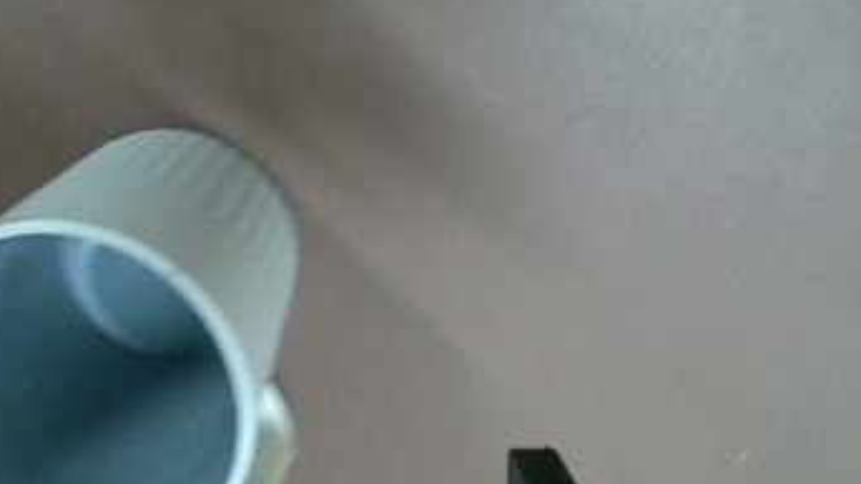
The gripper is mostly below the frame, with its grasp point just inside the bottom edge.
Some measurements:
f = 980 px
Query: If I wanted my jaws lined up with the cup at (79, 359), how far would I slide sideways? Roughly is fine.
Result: Left: 5 centimeters.
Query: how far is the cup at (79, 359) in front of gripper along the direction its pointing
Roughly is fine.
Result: 11 centimeters.
